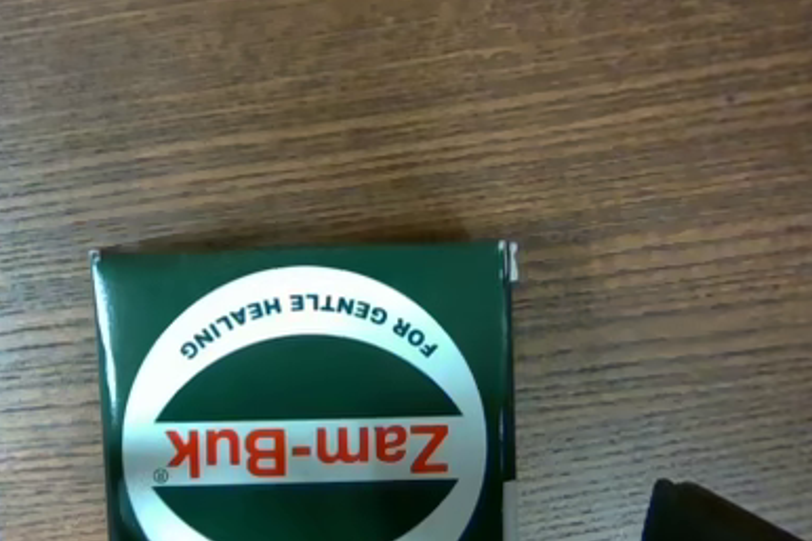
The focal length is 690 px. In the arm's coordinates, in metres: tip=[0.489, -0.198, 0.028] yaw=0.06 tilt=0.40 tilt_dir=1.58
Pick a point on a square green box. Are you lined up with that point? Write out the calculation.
Square green box: pixel (308, 443)
Going straight down, the gripper lands at: (334, 483)
Gap right in the picture ≈ -0.004 m
Gap up in the picture ≈ 0.006 m
Picture right, in the arm's axes = (cos(yaw), sin(yaw)) = (cos(0.06), sin(0.06)) = (0.998, 0.060)
Picture up, in the arm's axes = (-sin(yaw), cos(yaw)) = (-0.060, 0.998)
Move = gap right · picture right + gap up · picture up = -0.004 · (0.998, 0.060) + 0.006 · (-0.060, 0.998) = (-0.004, 0.006) m
New position = tip + move = (0.489, -0.198) + (-0.004, 0.006) = (0.485, -0.192) m
Length of the move = √((-0.004)² + 0.006²) = 0.007 m
Lined up (within 0.02 m)? 0.007 < 0.02, so yes
